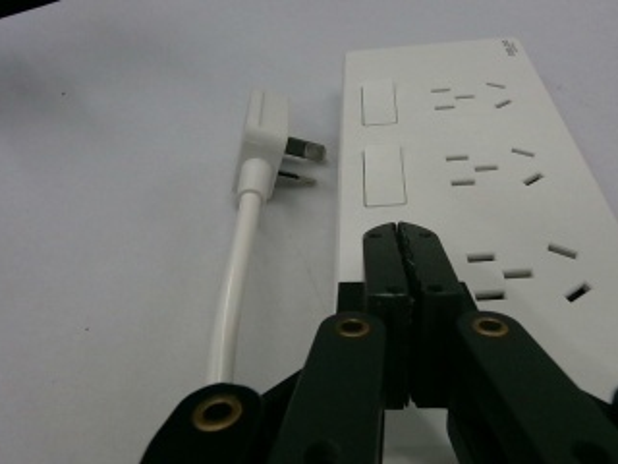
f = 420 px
Would panning the wrist camera slightly left bring the white plastic three-outlet power strip nearer the image centre?
Answer:
No.
If the gripper is at the image centre, which way, right or left, must it move in the image to reach the white plastic three-outlet power strip?
Answer:
Right.
